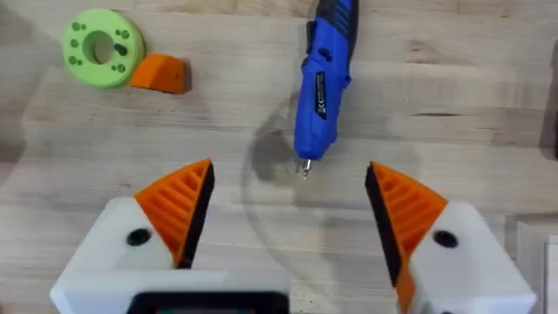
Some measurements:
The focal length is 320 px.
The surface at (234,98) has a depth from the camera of 0.385 m.
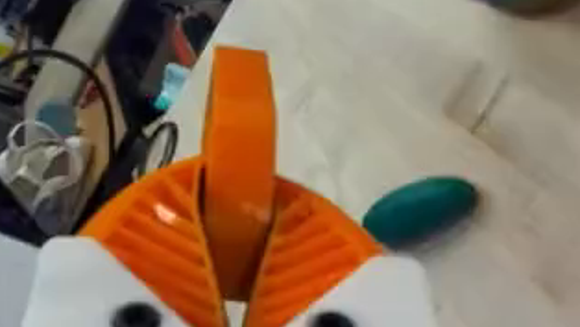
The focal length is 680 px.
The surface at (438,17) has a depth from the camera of 0.559 m.
